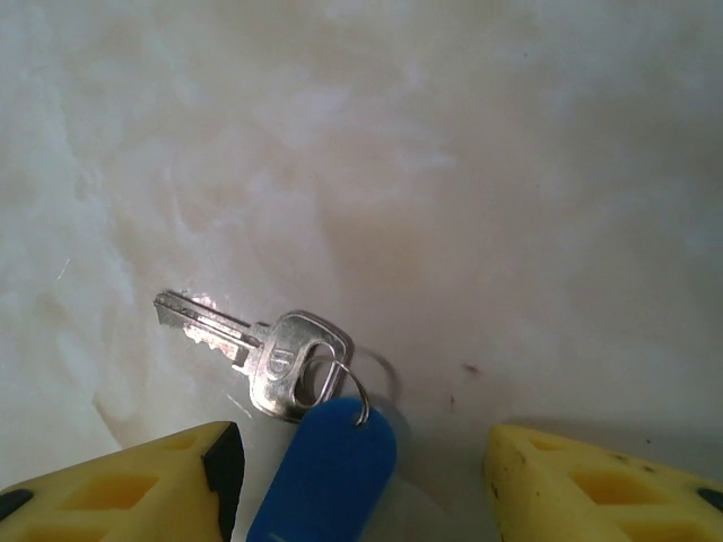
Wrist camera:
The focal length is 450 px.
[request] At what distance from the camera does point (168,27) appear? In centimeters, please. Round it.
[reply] I'd estimate 12cm.
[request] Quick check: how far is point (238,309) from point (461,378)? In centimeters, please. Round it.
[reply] About 5cm apart.
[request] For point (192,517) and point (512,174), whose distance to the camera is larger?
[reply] Point (512,174).
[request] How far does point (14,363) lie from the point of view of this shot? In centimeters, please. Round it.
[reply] 12cm or so.
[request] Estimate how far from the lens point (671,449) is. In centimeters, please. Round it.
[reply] Around 9cm.
